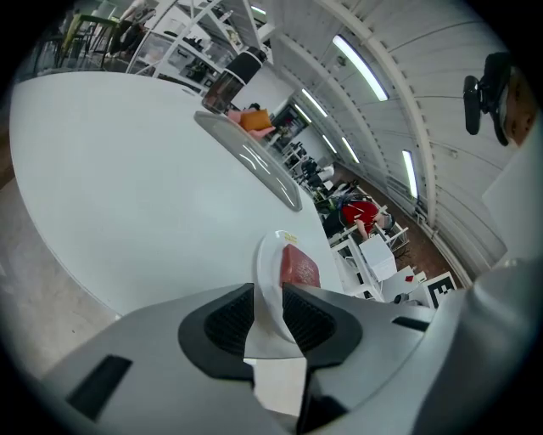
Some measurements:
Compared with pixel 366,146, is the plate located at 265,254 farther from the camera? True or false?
false
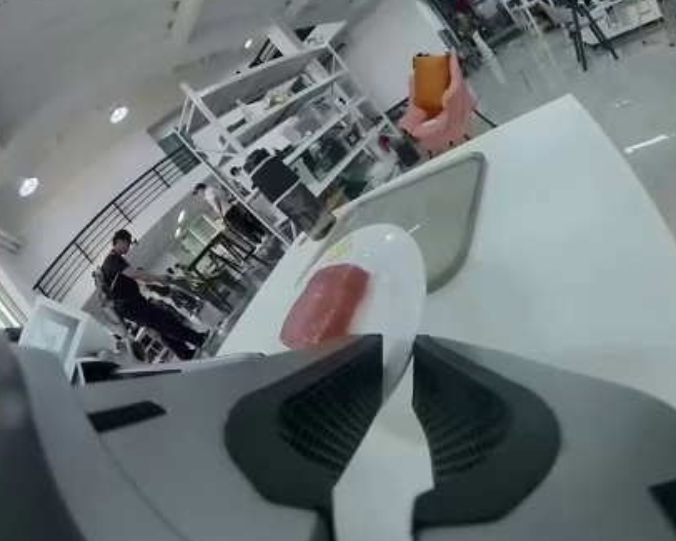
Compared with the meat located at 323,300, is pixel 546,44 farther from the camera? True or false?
true
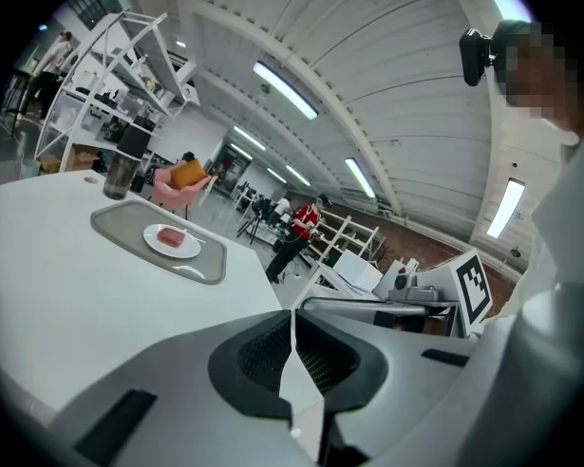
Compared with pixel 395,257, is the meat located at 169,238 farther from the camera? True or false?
false
